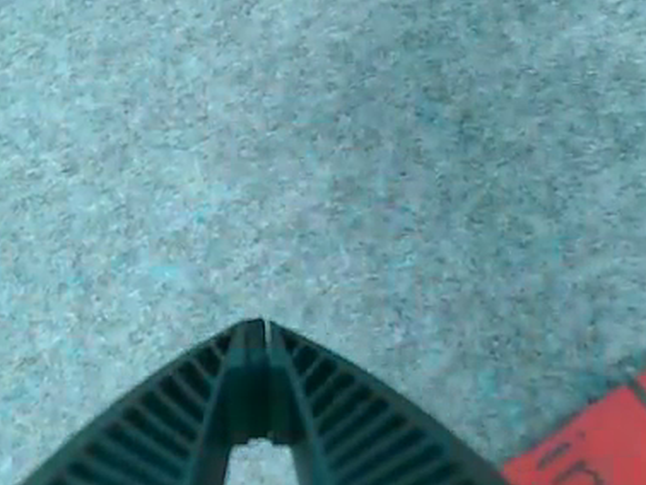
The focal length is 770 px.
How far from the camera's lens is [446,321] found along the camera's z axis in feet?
0.77

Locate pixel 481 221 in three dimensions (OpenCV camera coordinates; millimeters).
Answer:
(48, -7, 235)

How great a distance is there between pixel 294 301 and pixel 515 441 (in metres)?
0.08

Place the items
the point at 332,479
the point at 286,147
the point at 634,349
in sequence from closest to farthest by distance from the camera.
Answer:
the point at 332,479 → the point at 634,349 → the point at 286,147

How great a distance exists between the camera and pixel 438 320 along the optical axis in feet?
0.77

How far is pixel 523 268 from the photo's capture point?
0.760ft

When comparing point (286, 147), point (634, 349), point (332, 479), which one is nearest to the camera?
point (332, 479)

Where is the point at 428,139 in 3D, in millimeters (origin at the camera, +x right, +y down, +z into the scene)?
(33, -32, 241)

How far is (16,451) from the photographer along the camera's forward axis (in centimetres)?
24.9

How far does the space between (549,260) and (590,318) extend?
0.02 meters

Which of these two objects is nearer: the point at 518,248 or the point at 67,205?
the point at 518,248

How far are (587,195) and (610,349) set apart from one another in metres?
0.04

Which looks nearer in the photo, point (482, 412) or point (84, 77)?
point (482, 412)

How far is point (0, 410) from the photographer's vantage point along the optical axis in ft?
0.83

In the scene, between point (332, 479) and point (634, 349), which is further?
point (634, 349)

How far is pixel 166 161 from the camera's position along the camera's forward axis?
0.26 m

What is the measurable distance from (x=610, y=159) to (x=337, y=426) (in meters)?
0.16

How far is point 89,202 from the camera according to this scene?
0.845 feet

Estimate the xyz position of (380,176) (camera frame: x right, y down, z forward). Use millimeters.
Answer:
(18, -21, 242)

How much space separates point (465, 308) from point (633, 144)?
0.07m

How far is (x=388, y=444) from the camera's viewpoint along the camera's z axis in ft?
0.33

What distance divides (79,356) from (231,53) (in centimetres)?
11.1

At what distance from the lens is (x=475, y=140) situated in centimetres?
23.9
